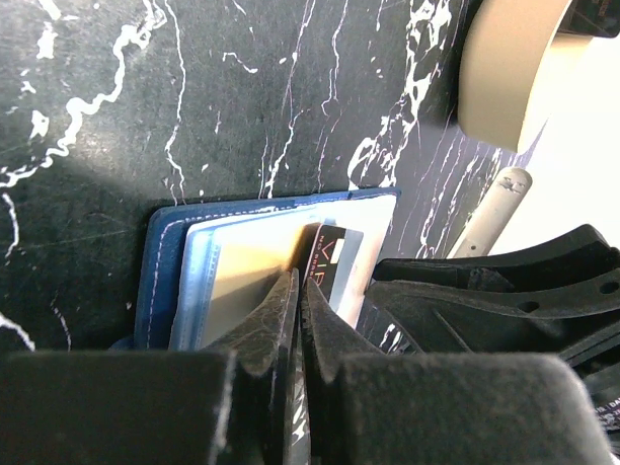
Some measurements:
### Who's closer to the camera, the spot at (491, 208) or the spot at (33, 278)?
The spot at (33, 278).

### Who's closer to the camera, the spot at (396, 332) or the spot at (181, 76)?
The spot at (181, 76).

### Who's closer to the camera, the spot at (6, 168) or the spot at (216, 63)?
The spot at (6, 168).

### How far does the spot at (491, 208) sit from the spot at (216, 63)?
Around 15.9 inches.

### How far from the camera would you say the spot at (100, 225) is?
Around 3.7 inches.

### What's the spatial distance between the spot at (100, 225) and the spot at (6, 168)?
Around 0.9 inches.

